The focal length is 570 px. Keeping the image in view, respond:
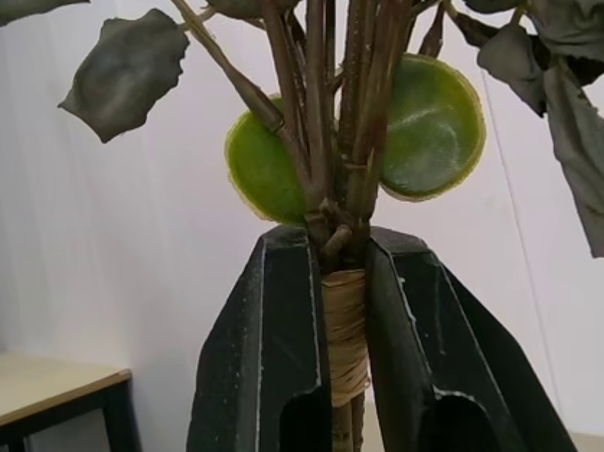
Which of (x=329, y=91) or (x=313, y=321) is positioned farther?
(x=329, y=91)

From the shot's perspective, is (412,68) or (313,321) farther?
(412,68)

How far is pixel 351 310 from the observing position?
0.10 m

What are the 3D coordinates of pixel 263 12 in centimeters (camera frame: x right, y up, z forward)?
(-0.7, 3.6, 9.4)

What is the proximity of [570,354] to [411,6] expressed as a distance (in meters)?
0.59

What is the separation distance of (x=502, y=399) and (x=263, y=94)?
6.3 centimetres

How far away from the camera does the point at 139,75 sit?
10.3 cm

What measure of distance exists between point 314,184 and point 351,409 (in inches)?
1.56

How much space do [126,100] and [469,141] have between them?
0.212 ft

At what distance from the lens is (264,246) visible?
0.290 feet

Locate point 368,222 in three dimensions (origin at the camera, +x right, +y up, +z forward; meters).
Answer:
(0.011, 0.001, 0.098)

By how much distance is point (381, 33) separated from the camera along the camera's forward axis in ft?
0.30

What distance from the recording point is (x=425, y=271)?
81 mm

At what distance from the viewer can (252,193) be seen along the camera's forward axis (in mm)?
105

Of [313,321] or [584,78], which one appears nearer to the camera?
[313,321]

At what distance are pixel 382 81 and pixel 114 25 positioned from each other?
0.180ft

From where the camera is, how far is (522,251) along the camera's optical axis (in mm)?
616

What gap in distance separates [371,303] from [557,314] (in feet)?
1.89

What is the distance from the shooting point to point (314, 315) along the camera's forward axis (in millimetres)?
70

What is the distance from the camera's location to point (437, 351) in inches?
2.62

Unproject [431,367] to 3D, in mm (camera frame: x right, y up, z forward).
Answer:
(14, -16, 65)
